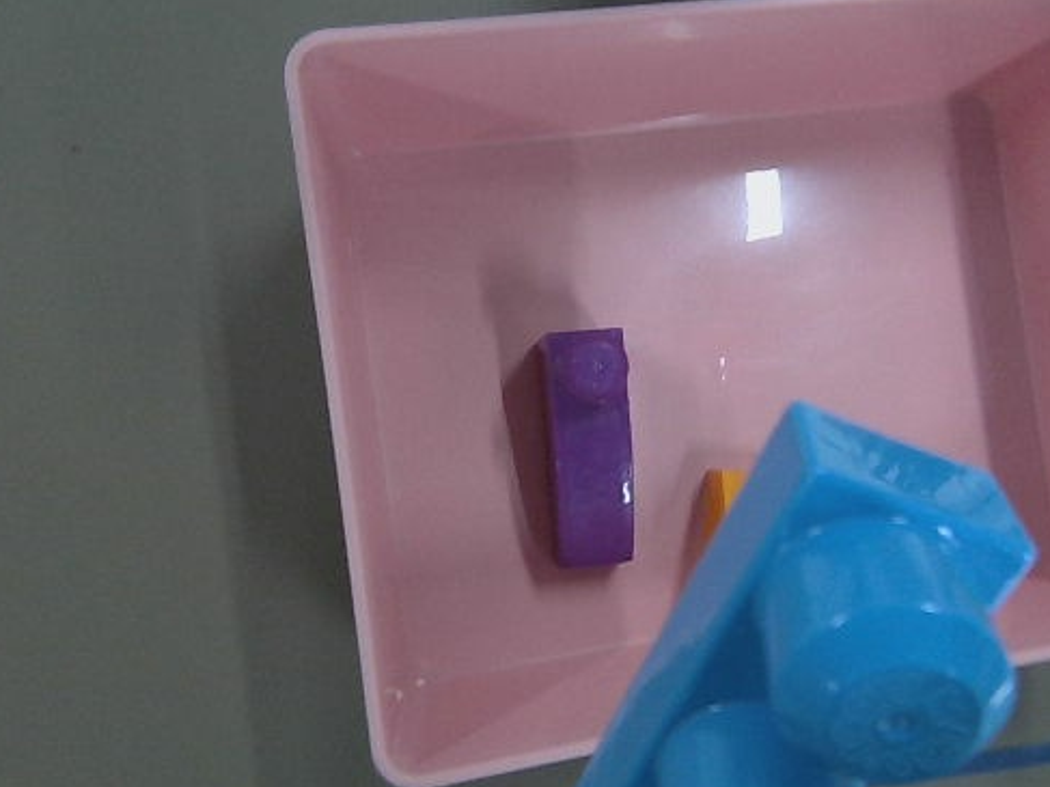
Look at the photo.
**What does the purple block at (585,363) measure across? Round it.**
~3 cm

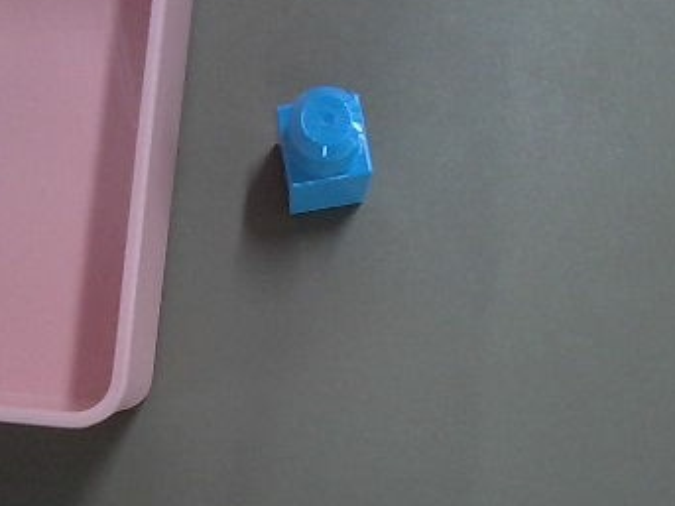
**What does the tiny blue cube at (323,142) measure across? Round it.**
~3 cm

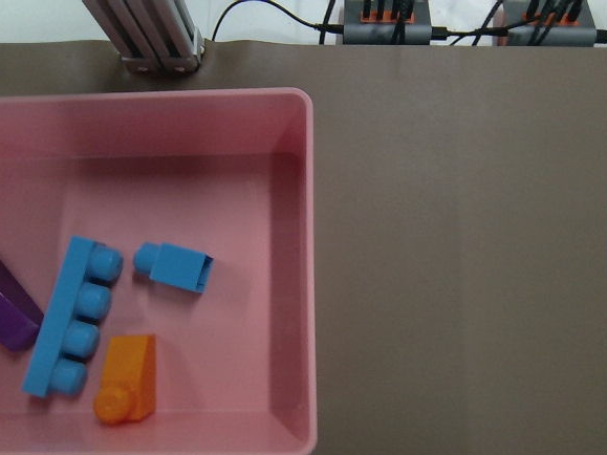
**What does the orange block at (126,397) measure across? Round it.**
~4 cm

